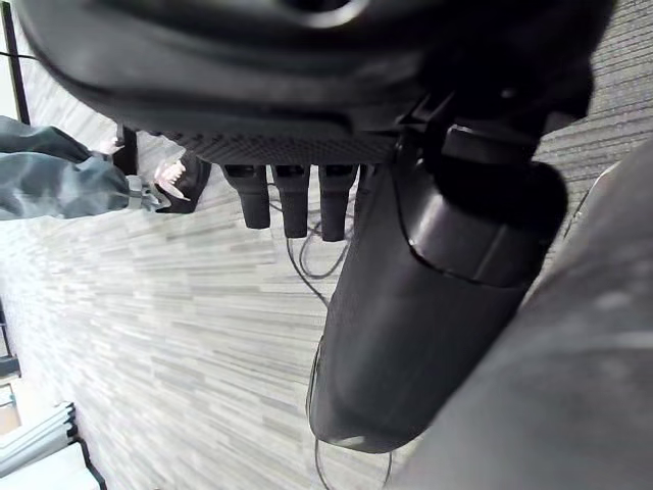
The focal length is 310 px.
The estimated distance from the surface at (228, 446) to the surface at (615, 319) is 139.4 cm.
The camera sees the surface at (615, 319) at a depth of 7.2 cm.
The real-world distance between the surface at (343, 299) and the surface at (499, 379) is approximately 4.4 cm.
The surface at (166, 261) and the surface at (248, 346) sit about 54.4 cm from each other.
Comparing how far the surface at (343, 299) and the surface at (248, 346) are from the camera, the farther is the surface at (248, 346).
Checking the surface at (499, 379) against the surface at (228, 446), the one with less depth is the surface at (499, 379).
